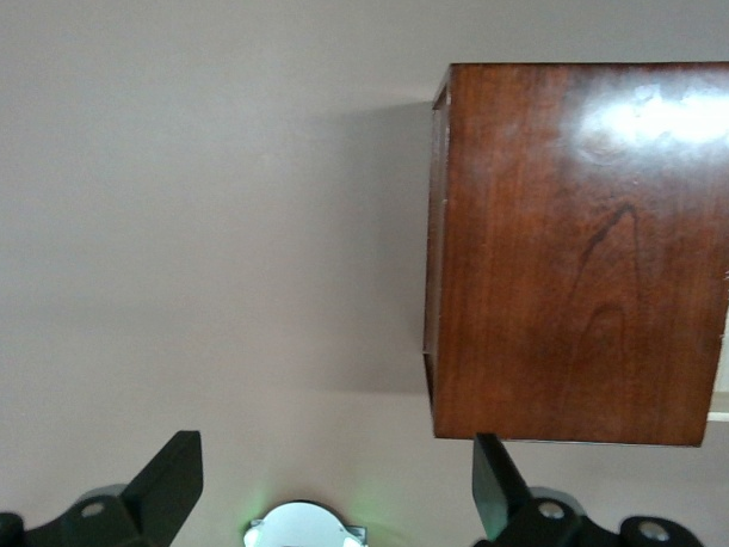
**Question:** Estimate the distance between the camera and the spot at pixel column 697, row 406.
**Answer:** 42.5 centimetres.

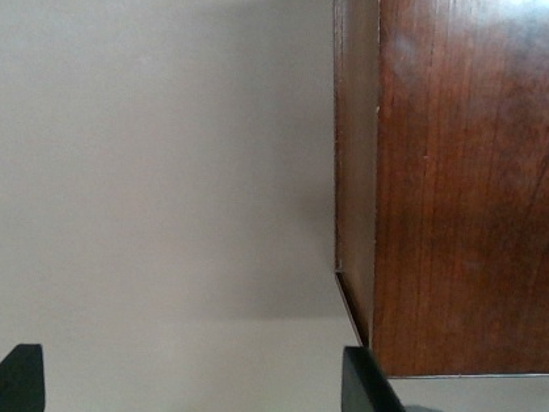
**Question:** Estimate the distance between the camera and the spot at pixel column 297, row 173.
**Answer:** 61.2 centimetres.

